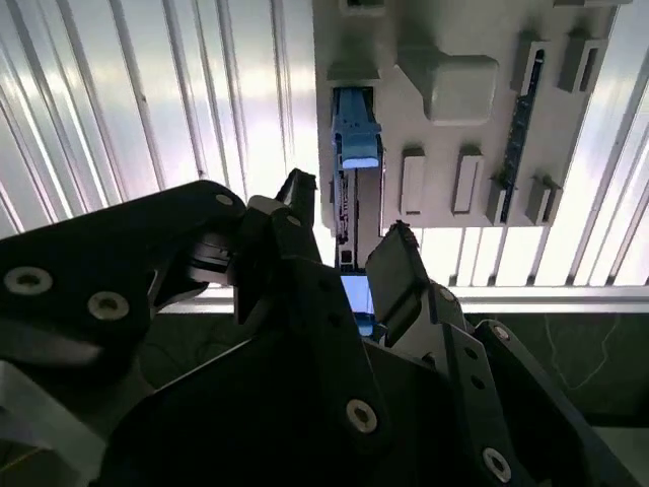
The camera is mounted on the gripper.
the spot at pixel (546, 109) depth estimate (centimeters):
31.6
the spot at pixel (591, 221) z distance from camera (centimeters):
37.5
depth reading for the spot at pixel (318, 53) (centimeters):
30.3
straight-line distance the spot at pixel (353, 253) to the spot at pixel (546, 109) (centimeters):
21.9
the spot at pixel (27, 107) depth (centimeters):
33.9
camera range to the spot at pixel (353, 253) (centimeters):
21.7
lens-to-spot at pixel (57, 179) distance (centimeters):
37.5
